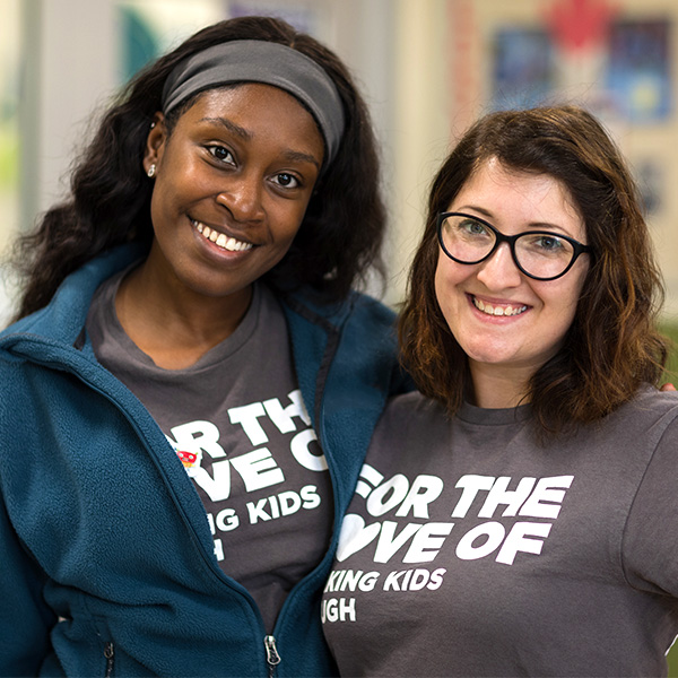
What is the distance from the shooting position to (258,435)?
1.72 metres

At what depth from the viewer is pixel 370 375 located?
74.4 inches

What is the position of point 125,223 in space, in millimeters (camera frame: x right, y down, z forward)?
(-445, -242, 1939)

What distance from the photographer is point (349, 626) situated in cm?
157

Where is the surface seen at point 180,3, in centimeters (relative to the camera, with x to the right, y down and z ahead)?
(-61, -128, 356)

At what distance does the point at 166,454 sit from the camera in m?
1.54

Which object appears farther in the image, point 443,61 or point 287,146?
point 443,61

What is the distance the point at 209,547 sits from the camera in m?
1.54

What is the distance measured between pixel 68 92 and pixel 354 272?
1688 millimetres

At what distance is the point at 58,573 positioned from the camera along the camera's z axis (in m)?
1.59

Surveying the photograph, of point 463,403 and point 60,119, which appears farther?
point 60,119

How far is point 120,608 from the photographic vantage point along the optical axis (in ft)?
5.20

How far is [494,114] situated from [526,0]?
310cm

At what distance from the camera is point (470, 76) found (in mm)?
4539

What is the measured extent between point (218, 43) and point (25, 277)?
68 cm

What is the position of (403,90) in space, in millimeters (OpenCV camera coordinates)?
(321, -1225, 4586)

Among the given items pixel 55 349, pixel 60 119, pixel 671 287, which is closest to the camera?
pixel 55 349

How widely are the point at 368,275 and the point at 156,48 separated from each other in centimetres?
181

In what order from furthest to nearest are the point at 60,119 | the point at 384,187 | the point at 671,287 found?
the point at 671,287 > the point at 60,119 > the point at 384,187

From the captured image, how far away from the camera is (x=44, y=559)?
159 centimetres

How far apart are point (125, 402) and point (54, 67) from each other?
6.68 ft

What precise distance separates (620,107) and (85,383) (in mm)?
3453

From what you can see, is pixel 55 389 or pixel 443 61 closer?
pixel 55 389
